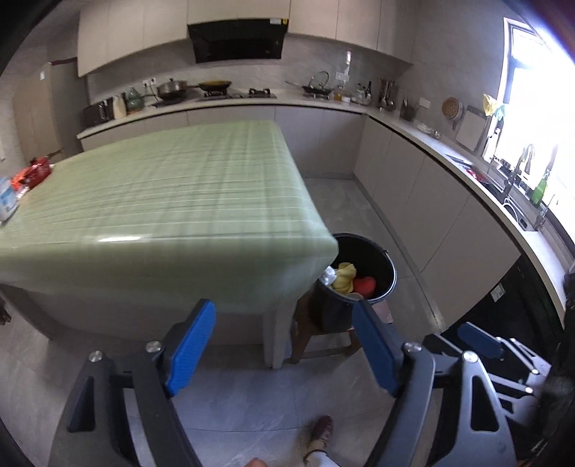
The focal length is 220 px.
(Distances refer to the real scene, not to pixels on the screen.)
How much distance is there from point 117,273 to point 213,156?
38.2cm

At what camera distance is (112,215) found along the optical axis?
1.122ft

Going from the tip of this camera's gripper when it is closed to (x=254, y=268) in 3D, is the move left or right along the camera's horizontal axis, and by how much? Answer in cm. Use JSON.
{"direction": "left", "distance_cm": 3.7}

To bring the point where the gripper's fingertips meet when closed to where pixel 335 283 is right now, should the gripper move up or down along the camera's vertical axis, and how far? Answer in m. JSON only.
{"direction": "down", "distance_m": 0.083}

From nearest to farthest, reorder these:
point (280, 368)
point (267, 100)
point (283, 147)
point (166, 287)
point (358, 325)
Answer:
point (358, 325)
point (166, 287)
point (283, 147)
point (280, 368)
point (267, 100)

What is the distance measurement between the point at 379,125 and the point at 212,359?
2061mm

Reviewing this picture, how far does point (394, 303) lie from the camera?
1202 millimetres

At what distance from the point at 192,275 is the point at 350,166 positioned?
85.58 inches

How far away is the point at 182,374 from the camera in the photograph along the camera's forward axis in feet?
0.232

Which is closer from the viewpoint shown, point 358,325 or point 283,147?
point 358,325

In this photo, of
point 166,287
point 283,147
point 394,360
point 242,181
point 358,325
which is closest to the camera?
point 394,360

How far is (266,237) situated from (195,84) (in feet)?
7.797

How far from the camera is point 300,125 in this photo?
1766 millimetres

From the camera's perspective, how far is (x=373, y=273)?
635 mm

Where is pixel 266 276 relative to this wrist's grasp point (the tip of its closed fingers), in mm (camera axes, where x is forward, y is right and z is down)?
(191, -21, 13)

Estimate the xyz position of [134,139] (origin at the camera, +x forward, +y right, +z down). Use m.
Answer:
(0.683, -0.605, -0.434)

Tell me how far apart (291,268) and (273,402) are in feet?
2.767

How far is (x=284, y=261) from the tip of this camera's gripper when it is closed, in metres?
0.183

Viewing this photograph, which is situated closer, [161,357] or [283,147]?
[161,357]

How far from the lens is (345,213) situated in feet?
5.879

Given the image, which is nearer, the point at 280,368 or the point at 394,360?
the point at 394,360

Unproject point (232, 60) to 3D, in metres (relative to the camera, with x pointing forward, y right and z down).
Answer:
(1.615, -0.495, -1.875)

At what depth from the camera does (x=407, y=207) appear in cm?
136.6

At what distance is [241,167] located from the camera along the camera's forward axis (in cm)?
47.8

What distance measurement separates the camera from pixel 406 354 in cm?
7.1

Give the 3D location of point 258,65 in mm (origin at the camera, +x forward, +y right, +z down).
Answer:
(1692, -224, -1832)

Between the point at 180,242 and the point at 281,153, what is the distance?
0.376 metres
